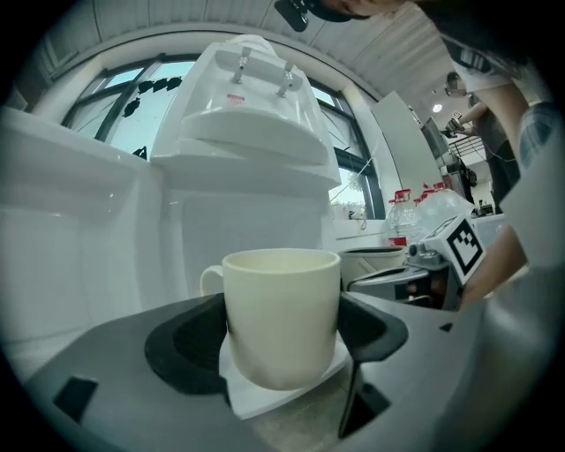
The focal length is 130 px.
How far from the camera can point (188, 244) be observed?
148mm

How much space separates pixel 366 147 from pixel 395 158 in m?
0.406

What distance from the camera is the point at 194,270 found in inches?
5.86

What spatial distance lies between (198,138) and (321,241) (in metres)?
0.250

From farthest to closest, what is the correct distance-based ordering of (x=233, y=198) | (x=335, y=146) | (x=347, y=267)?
(x=335, y=146), (x=347, y=267), (x=233, y=198)

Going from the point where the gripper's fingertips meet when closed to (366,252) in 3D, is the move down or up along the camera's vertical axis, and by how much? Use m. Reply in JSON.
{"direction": "down", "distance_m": 0.053}

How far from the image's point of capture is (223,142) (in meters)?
0.128

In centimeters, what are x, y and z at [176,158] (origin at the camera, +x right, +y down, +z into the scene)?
(-10.9, -7.1, 10.9)

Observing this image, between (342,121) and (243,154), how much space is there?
199.6 cm

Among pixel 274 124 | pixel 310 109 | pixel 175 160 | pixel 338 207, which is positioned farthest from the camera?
pixel 338 207

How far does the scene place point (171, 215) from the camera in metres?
0.134

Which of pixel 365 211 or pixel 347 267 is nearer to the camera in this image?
pixel 347 267

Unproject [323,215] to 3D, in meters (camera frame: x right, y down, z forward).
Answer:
(0.085, -0.021, 0.257)

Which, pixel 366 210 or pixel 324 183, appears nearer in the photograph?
pixel 324 183

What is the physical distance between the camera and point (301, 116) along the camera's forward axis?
0.245m

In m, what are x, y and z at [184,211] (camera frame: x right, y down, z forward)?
(-0.124, -0.019, 0.148)

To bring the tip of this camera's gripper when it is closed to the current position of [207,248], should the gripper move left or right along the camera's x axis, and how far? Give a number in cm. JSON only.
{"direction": "left", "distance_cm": 10.6}

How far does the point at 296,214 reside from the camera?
0.767 feet

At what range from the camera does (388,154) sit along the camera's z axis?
115.7 cm

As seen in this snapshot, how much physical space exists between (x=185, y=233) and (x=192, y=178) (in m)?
0.069

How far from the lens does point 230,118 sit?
116 mm

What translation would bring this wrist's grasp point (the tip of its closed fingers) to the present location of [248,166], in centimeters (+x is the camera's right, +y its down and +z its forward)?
(-4.7, -12.7, 4.1)

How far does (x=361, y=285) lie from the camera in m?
0.156

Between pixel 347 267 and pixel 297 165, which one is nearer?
pixel 297 165

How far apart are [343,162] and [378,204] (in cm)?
65.5

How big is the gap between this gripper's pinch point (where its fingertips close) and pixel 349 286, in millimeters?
116

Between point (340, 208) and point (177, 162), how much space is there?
29.78 inches
